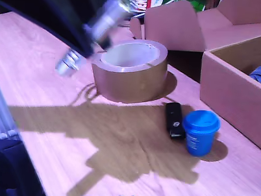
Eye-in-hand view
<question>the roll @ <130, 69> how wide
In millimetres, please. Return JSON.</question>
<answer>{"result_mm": 104}</answer>
